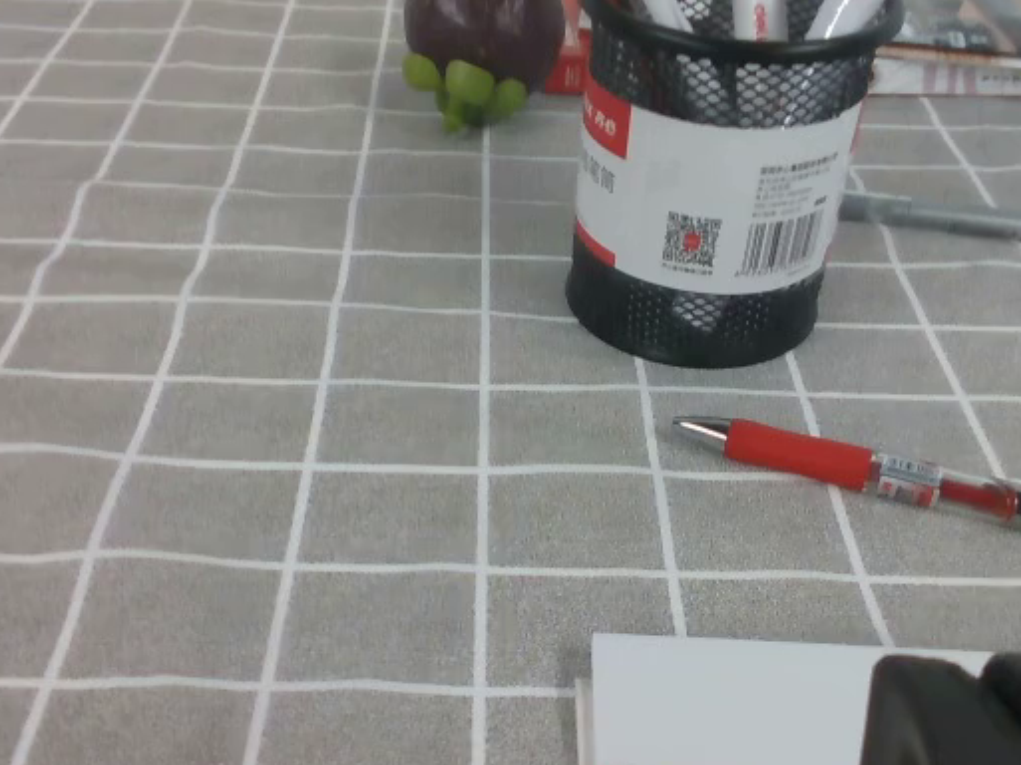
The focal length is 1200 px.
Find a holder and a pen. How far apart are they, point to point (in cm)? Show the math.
Holder: at (723, 196), depth ~ 34.2 cm
Pen: at (912, 477), depth ~ 33.2 cm
Offset in the image plane ~ 9.4 cm
Depth offset = 34.2 - 33.2 = 1.0 cm
Straight-line distance = sqrt(offset in the image plane**2 + depth offset**2) = sqrt(9.4**2 + 1.0**2) = 9.5 cm
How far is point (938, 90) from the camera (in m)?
0.544
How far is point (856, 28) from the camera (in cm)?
32.4
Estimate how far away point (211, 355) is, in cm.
37.6
